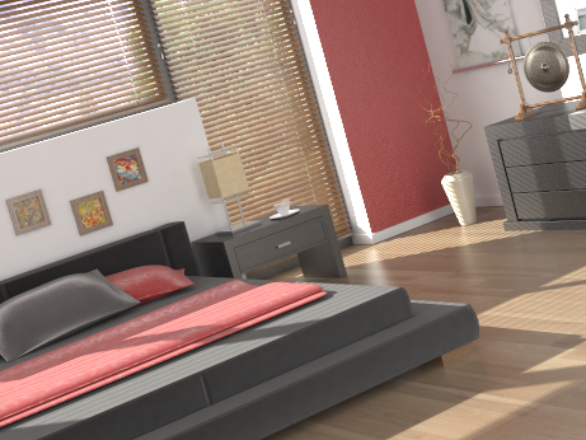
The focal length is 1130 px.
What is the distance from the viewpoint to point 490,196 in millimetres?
7401

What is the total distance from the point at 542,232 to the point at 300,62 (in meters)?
1.95

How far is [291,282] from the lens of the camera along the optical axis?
4786 mm

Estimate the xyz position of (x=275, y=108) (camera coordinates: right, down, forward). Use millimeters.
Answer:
(-113, -700, 7086)

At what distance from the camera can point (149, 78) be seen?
6693 mm

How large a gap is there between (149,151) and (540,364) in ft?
9.78

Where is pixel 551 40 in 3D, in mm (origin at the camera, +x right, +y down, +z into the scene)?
(1474, -1030, 6519)

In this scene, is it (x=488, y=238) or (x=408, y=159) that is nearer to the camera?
(x=488, y=238)

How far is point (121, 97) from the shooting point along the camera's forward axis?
6.52 meters

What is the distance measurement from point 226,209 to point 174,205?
31 centimetres

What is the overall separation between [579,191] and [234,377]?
8.83 ft

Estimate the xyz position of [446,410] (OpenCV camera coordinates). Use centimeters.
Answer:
(51, 63, 381)

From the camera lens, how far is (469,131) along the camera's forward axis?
290 inches

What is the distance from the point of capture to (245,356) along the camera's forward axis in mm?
4002

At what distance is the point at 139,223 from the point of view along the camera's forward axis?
20.6 feet

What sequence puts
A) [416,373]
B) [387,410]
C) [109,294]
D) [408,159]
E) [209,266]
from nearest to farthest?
1. [387,410]
2. [416,373]
3. [109,294]
4. [209,266]
5. [408,159]

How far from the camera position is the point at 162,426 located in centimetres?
383

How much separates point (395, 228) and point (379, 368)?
10.6 ft

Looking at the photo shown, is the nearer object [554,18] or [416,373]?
[416,373]

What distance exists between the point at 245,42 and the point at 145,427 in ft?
12.0

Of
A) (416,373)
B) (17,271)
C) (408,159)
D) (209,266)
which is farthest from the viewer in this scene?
(408,159)

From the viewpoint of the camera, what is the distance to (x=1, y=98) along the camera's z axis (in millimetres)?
6224

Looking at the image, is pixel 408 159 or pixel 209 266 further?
pixel 408 159
